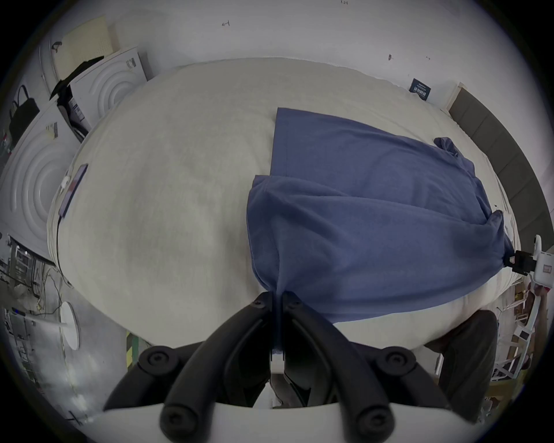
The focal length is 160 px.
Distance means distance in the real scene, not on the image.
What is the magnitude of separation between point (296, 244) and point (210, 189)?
4.71 inches

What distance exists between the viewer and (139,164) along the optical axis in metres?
0.20

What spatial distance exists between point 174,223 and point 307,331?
175 mm

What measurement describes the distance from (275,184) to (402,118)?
44.7cm

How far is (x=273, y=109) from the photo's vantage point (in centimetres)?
26.1

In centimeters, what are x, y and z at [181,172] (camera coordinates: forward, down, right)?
(19.5, -6.8, -13.2)

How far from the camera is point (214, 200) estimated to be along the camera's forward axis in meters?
0.18

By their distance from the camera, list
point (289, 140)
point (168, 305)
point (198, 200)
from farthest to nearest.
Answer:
point (289, 140) > point (198, 200) > point (168, 305)

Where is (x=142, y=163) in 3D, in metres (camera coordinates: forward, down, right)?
(0.205, -0.099, -0.230)

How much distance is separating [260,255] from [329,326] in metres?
0.09

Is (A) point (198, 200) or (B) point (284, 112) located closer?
(A) point (198, 200)

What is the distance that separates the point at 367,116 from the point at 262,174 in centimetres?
29.0

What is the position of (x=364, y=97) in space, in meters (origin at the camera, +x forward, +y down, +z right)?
(0.329, -0.348, 0.244)

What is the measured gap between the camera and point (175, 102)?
29.8 centimetres

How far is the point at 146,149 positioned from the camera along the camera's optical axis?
22.0 centimetres

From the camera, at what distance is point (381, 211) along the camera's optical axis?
0.562ft

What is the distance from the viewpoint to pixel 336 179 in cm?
19.9

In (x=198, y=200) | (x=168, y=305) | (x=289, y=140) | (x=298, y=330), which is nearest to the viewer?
(x=298, y=330)

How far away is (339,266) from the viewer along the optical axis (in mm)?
147

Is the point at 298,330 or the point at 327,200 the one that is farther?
the point at 327,200

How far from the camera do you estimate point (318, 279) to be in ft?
0.45

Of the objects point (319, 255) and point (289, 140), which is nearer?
point (319, 255)

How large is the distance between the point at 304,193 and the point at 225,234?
0.314ft
